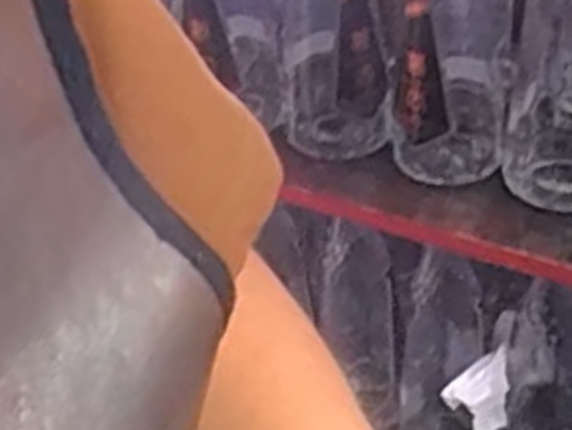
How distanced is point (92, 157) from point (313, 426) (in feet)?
0.312

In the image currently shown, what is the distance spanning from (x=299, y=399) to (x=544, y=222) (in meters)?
0.325

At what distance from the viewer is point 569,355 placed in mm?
710

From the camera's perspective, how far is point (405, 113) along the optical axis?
602 mm

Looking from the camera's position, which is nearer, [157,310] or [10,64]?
[10,64]

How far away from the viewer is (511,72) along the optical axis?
2.048ft

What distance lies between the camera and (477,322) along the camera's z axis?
2.261 ft

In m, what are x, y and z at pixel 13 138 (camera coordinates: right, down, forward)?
(-0.054, -0.016, 0.223)

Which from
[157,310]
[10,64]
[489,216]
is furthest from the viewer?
[489,216]

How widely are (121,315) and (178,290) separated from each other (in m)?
0.016

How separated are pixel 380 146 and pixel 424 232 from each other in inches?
2.95

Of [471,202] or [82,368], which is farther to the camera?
[471,202]

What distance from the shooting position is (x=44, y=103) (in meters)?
0.228

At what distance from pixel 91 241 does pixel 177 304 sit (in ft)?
0.081

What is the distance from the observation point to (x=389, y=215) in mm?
605

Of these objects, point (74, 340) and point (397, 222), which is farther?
point (397, 222)

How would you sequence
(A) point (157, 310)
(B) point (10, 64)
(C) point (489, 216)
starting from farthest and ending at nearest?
1. (C) point (489, 216)
2. (A) point (157, 310)
3. (B) point (10, 64)

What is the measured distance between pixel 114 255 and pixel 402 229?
1.236 ft

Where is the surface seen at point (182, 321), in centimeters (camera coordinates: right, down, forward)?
(-2.3, 2.4, 24.8)

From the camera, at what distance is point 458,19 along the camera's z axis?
618 millimetres

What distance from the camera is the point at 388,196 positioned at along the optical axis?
618 millimetres

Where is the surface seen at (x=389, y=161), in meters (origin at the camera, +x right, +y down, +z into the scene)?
(0.062, -0.032, 0.641)

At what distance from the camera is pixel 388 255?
0.705 metres
